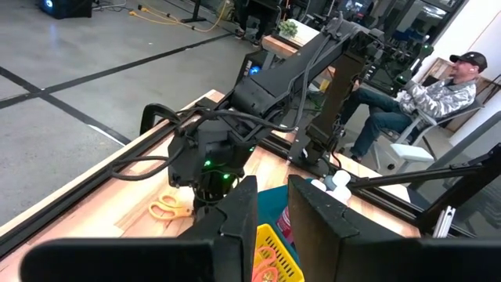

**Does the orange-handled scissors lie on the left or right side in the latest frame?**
left

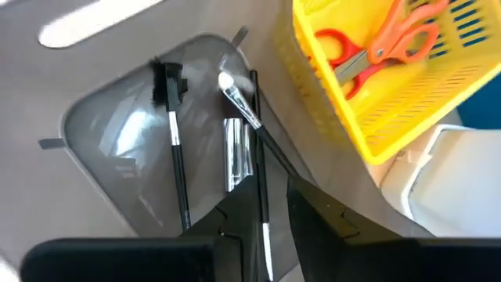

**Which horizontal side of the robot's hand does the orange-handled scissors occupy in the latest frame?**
right

